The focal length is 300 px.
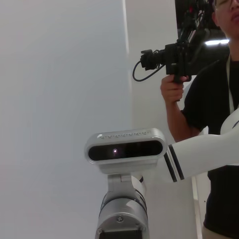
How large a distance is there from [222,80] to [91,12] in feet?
1.590

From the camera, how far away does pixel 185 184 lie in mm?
1730

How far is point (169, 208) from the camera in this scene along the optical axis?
1.708 meters

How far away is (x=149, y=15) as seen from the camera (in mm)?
1828

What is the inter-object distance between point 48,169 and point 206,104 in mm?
581

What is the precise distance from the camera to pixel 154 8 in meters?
1.832

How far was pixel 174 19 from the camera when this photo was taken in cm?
181.7

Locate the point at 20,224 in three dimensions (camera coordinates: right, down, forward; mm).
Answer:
(-244, 259, 752)

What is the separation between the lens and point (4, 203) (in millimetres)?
758

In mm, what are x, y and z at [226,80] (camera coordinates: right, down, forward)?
(350, -129, 1003)

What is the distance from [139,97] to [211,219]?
876mm

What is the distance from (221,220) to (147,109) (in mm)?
856

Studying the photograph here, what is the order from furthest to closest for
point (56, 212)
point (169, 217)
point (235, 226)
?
point (169, 217), point (235, 226), point (56, 212)

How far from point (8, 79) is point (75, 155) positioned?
0.271m

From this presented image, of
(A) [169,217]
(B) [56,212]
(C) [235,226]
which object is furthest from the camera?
(A) [169,217]

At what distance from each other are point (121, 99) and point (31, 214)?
14.34 inches

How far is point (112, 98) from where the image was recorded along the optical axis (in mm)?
779

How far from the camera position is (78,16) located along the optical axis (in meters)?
0.811

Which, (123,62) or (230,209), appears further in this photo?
(230,209)

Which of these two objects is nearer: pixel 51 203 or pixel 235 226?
pixel 51 203

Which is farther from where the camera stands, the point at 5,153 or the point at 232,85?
the point at 232,85

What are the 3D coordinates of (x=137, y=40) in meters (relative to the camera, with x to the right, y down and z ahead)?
(0.105, -0.469, 1.807)

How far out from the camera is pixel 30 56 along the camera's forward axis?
2.652 feet
